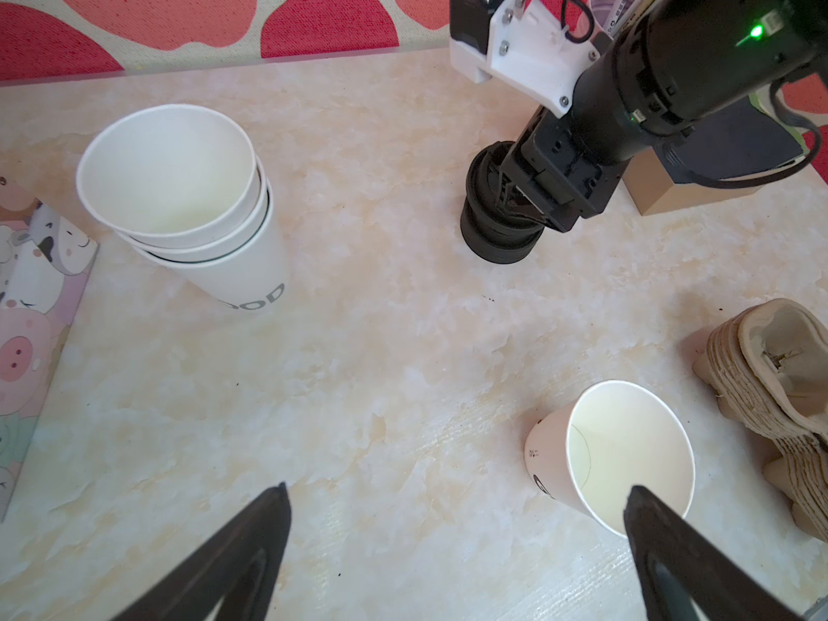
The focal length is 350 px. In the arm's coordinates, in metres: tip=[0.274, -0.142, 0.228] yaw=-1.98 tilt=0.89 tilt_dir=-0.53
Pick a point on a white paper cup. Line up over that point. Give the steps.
White paper cup: at (168, 182)
Where the gripper would land: (412, 481)
Offset right in the image ≈ -0.178 m
Offset up in the image ≈ 0.178 m
Image right, in the arm's axes = (cos(yaw), sin(yaw)) = (cos(-1.98), sin(-1.98)) = (-0.398, -0.917)
Image up, in the arm's axes = (-sin(yaw), cos(yaw)) = (0.917, -0.398)
Move = offset right · image right + offset up · image up = -0.178 · (-0.398, -0.917) + 0.178 · (0.917, -0.398) = (0.234, 0.092) m
New position = tip + move = (0.274, -0.142) + (0.234, 0.092) = (0.508, -0.050) m
Distance to move = √(0.234² + 0.092²) = 0.251 m
Lined up already (within 0.02 m)? 0.251 ≥ 0.02, so no
